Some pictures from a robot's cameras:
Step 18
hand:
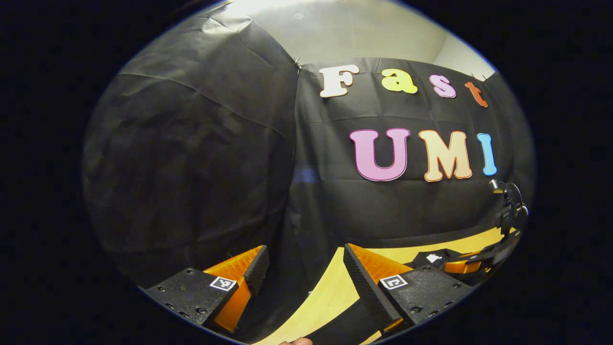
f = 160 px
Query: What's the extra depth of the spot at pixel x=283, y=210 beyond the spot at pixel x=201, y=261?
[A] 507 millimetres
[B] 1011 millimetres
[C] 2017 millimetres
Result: [A] 507 millimetres
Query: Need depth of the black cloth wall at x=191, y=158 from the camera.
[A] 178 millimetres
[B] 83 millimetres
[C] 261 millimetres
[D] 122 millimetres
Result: [C] 261 millimetres
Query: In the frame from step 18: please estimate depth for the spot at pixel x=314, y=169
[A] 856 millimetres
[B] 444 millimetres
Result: [A] 856 millimetres
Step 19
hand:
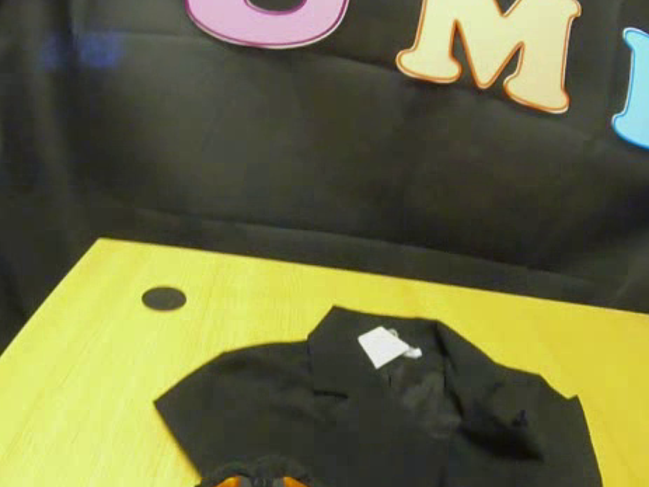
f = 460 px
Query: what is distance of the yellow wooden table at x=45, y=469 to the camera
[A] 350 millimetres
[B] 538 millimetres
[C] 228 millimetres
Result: [C] 228 millimetres
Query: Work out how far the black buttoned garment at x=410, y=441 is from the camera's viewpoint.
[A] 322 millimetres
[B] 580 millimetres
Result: [A] 322 millimetres
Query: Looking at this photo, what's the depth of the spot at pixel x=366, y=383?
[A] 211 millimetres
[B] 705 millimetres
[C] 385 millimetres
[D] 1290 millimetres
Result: [C] 385 millimetres
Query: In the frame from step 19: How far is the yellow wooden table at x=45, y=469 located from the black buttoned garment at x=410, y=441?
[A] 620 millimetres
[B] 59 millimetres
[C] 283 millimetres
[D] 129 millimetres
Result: [C] 283 millimetres
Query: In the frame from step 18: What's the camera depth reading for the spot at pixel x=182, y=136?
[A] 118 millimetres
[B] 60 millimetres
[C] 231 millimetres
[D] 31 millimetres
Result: [C] 231 millimetres
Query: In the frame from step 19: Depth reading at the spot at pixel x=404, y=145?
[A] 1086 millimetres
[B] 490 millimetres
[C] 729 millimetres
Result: [C] 729 millimetres
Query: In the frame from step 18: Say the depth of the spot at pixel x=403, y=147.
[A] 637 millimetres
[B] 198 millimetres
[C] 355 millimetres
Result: [A] 637 millimetres
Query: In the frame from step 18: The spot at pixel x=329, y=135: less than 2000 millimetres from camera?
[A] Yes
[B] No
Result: [A] Yes
